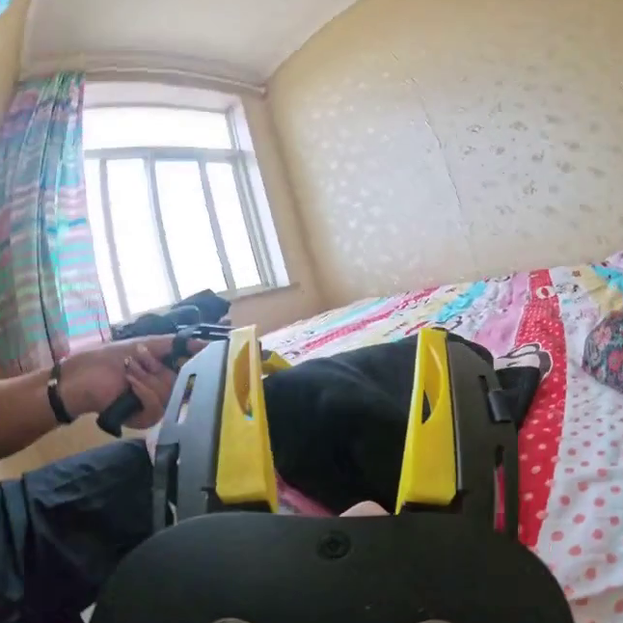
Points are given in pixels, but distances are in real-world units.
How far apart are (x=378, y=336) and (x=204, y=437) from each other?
2.607ft

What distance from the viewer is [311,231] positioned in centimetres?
244.0

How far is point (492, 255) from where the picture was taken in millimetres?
1385

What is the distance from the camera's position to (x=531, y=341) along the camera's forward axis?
0.42 m

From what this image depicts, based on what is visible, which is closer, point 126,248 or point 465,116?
point 465,116

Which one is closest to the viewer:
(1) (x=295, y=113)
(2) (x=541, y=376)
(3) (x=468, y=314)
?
(2) (x=541, y=376)

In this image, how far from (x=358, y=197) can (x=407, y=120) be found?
0.69 meters

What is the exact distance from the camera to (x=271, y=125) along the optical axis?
2.42 meters

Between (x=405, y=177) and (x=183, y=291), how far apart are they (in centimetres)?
179.6

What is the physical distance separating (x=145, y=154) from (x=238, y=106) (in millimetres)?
1080

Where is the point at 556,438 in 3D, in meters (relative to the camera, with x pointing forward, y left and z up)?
(0.171, -0.236, -0.117)

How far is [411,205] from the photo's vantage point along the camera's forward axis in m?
1.70

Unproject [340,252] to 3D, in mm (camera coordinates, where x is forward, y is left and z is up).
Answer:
(2257, -244, 505)

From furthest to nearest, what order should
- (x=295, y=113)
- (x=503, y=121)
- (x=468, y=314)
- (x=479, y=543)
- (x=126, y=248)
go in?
(x=295, y=113), (x=126, y=248), (x=503, y=121), (x=468, y=314), (x=479, y=543)

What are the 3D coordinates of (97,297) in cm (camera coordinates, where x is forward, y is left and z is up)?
(132.7, 126.6, 11.1)

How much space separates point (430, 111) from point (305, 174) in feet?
4.04

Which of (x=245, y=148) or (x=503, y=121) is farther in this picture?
(x=245, y=148)

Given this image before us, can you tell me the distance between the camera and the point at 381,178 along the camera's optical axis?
1.80 m

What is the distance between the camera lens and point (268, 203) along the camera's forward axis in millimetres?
2313

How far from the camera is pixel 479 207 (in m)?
1.36

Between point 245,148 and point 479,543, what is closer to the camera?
point 479,543

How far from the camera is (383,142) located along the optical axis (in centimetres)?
169.9

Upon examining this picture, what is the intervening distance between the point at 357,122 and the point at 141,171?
1746 millimetres
